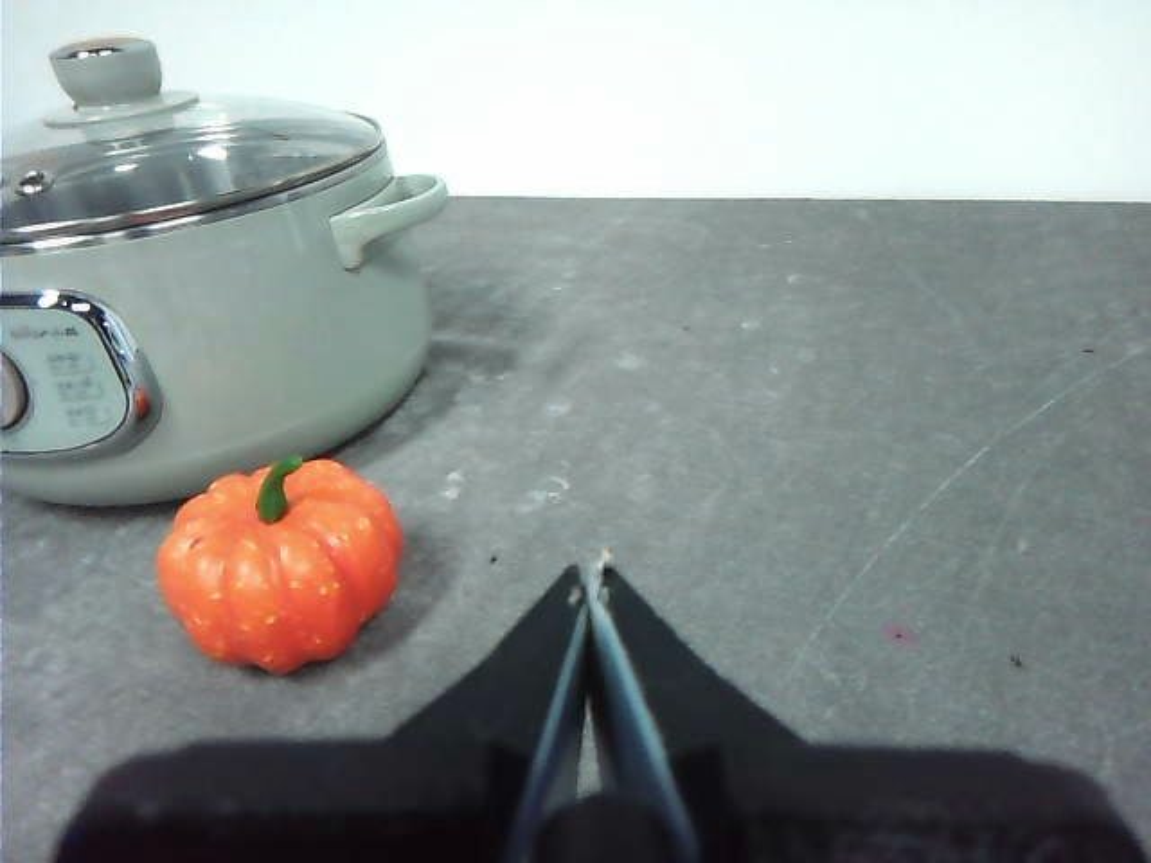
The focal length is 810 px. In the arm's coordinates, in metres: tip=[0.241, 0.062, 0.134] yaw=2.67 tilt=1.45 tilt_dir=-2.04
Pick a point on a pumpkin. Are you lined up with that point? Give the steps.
Pumpkin: pixel (279, 561)
Going straight down, the gripper lands: below the picture
Gap right in the picture ≈ -0.107 m
Gap up in the picture ≈ 0.114 m
Picture right, in the arm's axes = (cos(yaw), sin(yaw)) = (cos(2.67), sin(2.67)) = (-0.891, 0.454)
Picture up, in the arm's axes = (-sin(yaw), cos(yaw)) = (-0.454, -0.891)
Move = gap right × picture right + gap up × picture up = -0.107 × (-0.891, 0.454) + 0.114 × (-0.454, -0.891) = (0.044, -0.150) m
New position = tip + move = (0.241, 0.062) + (0.044, -0.150) = (0.285, -0.088) m
Length of the move = √(0.044² + (-0.150)²) = 0.156 m
Lined up (within 0.02 m)? 0.156 ≥ 0.02, so no
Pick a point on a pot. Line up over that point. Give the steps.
Pot: pixel (198, 304)
Going straight down, the gripper lands: below the picture
Gap right in the picture ≈ -0.160 m
Gap up in the picture ≈ 0.210 m
Picture right, in the arm's axes = (cos(yaw), sin(yaw)) = (cos(2.67), sin(2.67)) = (-0.891, 0.454)
Picture up, in the arm's axes = (-sin(yaw), cos(yaw)) = (-0.454, -0.891)
Move = gap right × picture right + gap up × picture up = -0.160 × (-0.891, 0.454) + 0.210 × (-0.454, -0.891) = (0.047, -0.260) m
New position = tip + move = (0.241, 0.062) + (0.047, -0.260) = (0.288, -0.198) m
Length of the move = √(0.047² + (-0.260)²) = 0.264 m
Lined up before moving (within 0.02 m)? 0.264 ≥ 0.02, so no
